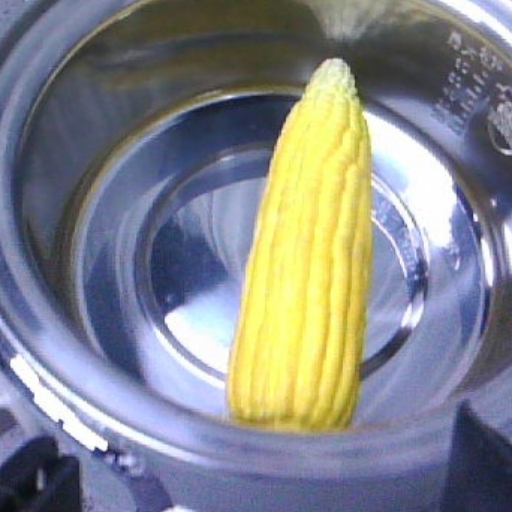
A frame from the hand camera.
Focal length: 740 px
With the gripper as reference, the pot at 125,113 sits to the left.
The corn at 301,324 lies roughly 149 millimeters from the fingertips.
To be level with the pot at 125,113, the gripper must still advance 232 millimeters.
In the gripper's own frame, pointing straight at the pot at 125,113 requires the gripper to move up.
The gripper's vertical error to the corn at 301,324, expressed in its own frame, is 35 millimeters down.
